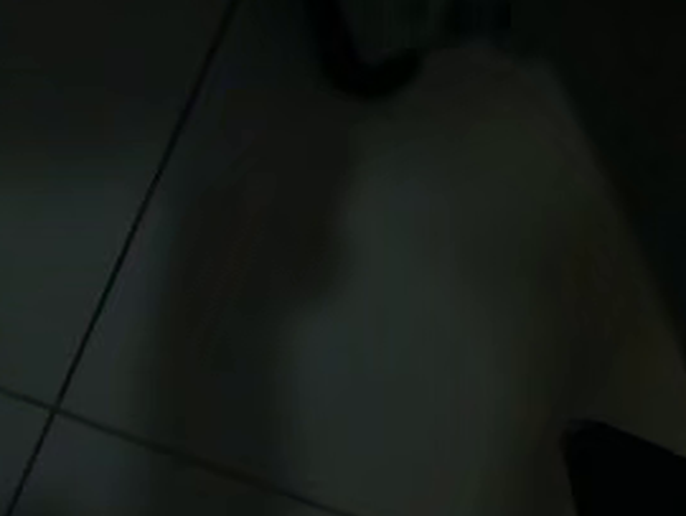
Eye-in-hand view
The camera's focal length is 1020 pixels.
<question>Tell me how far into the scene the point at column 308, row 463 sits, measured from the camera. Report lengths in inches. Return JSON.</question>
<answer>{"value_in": 24.6}</answer>
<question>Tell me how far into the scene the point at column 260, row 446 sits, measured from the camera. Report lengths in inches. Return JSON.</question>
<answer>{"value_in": 24.2}</answer>
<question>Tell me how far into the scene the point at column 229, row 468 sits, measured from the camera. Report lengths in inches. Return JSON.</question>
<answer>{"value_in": 24.2}</answer>
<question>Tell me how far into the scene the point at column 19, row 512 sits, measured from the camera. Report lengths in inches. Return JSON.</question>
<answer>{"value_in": 23.5}</answer>
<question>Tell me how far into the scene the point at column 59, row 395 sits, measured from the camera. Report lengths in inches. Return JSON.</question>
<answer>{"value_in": 22.7}</answer>
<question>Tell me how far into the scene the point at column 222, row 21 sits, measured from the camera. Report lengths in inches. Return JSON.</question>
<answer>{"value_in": 20.6}</answer>
